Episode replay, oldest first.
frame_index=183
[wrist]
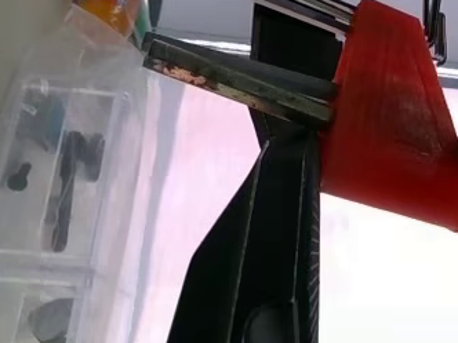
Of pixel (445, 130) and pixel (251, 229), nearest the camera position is pixel (251, 229).
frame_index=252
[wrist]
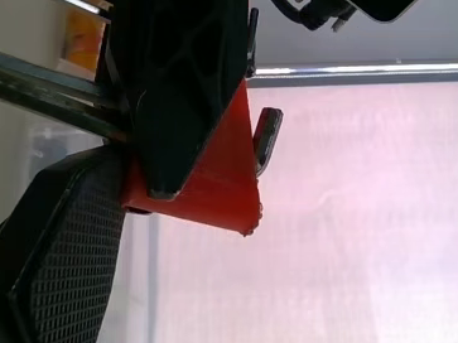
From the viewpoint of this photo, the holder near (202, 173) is 4.1 inches away.
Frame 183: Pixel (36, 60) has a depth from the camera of 18.0 inches.
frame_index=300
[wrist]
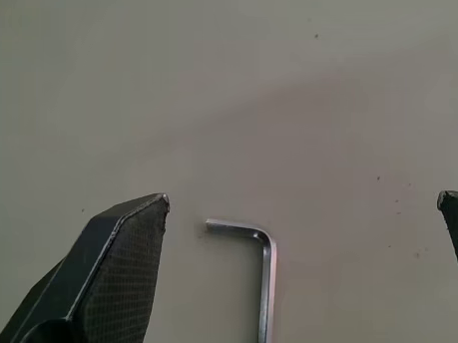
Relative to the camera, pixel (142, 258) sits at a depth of 3.3 inches.
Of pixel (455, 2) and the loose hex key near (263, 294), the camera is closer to the loose hex key near (263, 294).
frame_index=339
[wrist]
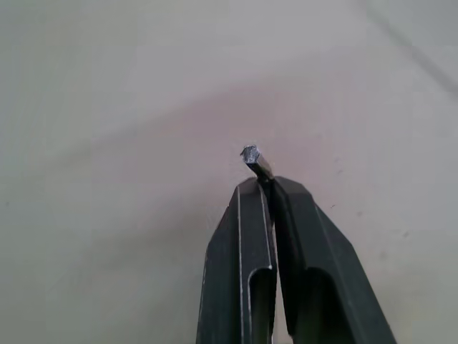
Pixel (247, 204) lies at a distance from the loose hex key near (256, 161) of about 0.5 inches.
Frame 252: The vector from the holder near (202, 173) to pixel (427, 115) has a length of 30.4 inches.
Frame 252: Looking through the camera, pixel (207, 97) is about 3.7 inches away.
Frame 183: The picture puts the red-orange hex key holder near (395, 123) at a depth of 3.9 inches.
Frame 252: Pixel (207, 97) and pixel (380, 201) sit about 27.1 inches from each other.
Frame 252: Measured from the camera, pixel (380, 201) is 29.2 inches away.
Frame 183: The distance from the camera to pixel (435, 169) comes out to 3.6 inches.
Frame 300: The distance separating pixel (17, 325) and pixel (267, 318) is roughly 3.4 inches.
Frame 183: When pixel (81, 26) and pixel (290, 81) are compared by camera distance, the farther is pixel (81, 26).
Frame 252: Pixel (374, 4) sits 6.4 inches from the camera.
